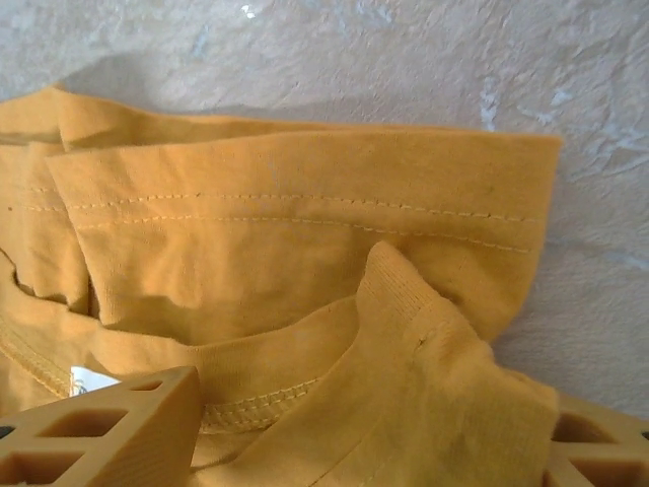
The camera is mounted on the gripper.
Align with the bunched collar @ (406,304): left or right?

Relative to my fingers, the bunched collar @ (406,304) is on my right.

